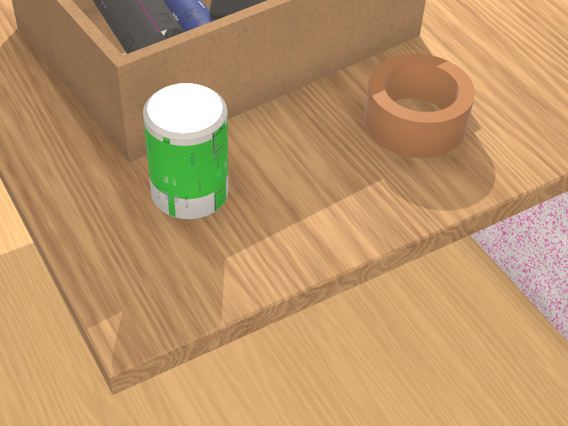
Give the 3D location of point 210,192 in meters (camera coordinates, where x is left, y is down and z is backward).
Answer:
(0.068, -0.019, -0.872)

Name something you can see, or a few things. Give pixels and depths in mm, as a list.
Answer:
- can (187,150): 822 mm

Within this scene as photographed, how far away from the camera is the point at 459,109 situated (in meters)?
0.939

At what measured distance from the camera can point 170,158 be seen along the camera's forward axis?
832mm

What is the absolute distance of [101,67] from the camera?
0.890m

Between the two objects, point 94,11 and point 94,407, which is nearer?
point 94,11

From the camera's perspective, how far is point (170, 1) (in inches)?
39.61

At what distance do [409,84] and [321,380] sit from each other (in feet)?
2.150

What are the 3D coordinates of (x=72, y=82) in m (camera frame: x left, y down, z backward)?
(0.220, -0.136, -0.988)

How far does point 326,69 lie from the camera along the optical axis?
103.3 centimetres

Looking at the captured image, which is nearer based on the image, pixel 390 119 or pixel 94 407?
pixel 390 119

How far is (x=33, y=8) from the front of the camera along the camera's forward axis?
0.994 meters

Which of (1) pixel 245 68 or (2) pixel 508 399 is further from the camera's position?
(2) pixel 508 399

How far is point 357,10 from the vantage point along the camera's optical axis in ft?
3.284

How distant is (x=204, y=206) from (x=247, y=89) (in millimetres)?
159

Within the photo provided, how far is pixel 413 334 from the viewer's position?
1583 millimetres

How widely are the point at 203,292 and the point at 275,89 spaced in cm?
26.9

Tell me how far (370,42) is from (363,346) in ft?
2.158
